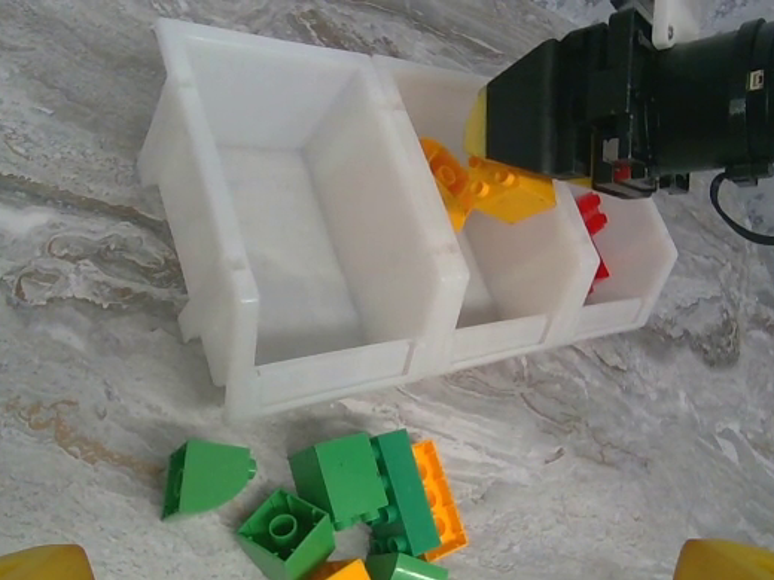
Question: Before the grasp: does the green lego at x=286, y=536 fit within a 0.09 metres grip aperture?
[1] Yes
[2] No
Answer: [1]

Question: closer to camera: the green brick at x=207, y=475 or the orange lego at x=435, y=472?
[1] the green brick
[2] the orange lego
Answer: [1]

